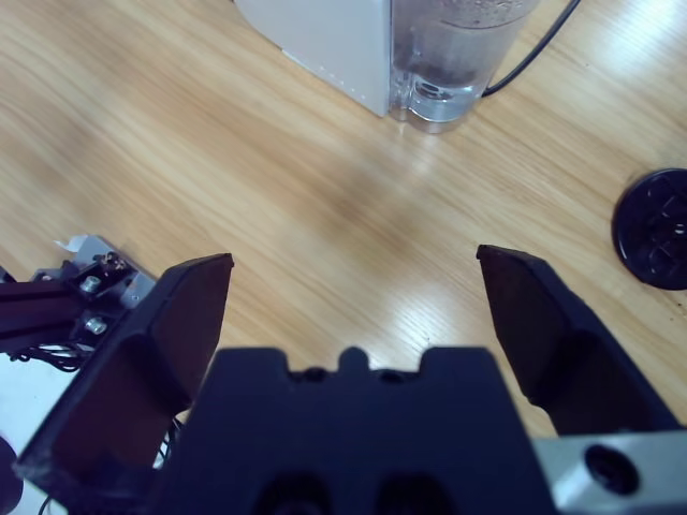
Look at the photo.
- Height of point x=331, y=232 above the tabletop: 0.0 inches
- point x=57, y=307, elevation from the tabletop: 2.7 inches
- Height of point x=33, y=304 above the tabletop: 3.5 inches
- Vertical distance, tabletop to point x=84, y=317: 1.8 inches
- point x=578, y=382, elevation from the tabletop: 9.3 inches
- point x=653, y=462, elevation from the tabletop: 10.6 inches
